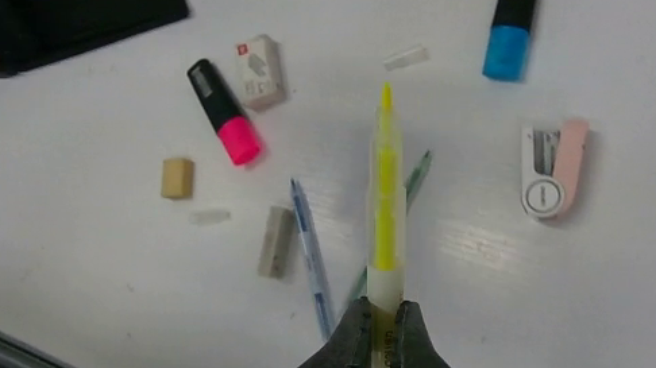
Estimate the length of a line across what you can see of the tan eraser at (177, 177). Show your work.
True size: about 3.5 cm
Opposite edges: (177, 158), (177, 200)
Size in pixels = 200 - 158 = 42 px
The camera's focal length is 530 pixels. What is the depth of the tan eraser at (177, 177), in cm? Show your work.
Depth = focal length * true size / size in pixels = 530 * 3.5 / 42 = 44.2 cm
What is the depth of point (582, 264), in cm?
33.9
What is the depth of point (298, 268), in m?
0.405
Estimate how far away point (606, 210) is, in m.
0.338
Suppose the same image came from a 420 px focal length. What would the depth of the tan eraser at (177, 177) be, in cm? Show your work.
Depth = focal length * true size / size in pixels = 420 * 3.5 / 42 = 35.0 cm
